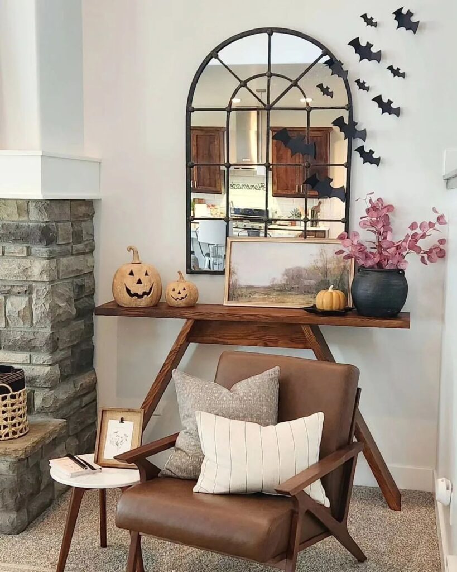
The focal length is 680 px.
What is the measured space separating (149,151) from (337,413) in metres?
1.65

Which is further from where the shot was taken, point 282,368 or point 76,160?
point 76,160

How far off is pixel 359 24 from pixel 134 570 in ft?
8.21

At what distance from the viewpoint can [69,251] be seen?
3248 millimetres

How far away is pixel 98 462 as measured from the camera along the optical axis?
2.63 m

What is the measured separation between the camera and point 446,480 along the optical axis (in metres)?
2.62

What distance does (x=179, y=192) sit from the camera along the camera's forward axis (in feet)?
11.2

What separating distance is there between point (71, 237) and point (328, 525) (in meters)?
1.76

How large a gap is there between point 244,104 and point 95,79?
30.1 inches

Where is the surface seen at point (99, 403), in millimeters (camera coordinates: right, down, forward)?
(-683, 617, 3602)

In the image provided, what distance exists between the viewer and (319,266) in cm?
326

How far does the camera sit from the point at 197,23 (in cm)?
328

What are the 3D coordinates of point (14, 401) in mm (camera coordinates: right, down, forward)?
(-897, 484, 2865)

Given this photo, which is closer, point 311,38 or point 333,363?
point 333,363

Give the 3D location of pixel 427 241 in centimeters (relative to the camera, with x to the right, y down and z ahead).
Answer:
(92, -21, 318)

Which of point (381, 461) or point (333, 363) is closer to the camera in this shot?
point (333, 363)

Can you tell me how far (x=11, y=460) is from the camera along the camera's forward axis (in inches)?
109

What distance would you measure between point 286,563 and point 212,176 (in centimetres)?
186

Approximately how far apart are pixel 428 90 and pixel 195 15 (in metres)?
1.16

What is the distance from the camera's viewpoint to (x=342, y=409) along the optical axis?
2.53 meters

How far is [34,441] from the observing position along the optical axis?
9.44 feet
